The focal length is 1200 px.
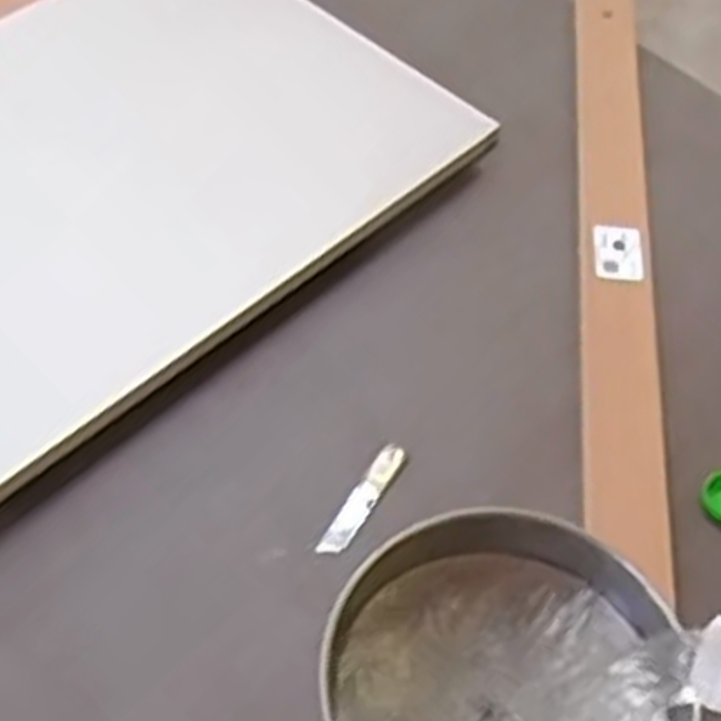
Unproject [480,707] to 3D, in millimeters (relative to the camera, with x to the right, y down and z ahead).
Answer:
(53, 154, 532)

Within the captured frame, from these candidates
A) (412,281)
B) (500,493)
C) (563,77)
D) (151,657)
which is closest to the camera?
(151,657)

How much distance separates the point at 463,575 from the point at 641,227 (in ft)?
1.71

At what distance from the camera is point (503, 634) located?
1.816ft

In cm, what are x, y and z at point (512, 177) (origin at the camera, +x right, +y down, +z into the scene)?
(13.5, -16.3, 105.9)

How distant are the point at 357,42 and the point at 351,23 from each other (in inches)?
1.35

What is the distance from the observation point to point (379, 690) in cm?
53.1

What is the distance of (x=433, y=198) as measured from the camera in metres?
1.06

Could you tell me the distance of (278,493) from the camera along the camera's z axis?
857mm

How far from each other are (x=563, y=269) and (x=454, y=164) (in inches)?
5.98

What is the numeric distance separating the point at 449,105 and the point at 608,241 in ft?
0.70

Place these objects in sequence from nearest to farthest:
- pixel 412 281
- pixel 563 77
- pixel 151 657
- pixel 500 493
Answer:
pixel 151 657, pixel 500 493, pixel 412 281, pixel 563 77

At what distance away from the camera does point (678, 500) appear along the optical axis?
0.87m

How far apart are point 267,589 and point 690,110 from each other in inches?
23.44

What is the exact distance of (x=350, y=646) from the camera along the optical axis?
53.7cm

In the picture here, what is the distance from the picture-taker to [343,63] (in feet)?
3.75

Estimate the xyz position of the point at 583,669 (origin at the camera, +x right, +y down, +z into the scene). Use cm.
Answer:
(10.2, 14.1, 54.6)

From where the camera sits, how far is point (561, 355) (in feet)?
3.11

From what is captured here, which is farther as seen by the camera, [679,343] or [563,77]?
[563,77]

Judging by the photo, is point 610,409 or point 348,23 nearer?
point 610,409

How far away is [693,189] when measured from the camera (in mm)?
1022

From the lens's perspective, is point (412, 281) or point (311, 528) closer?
point (311, 528)

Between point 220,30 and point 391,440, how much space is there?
0.49 m
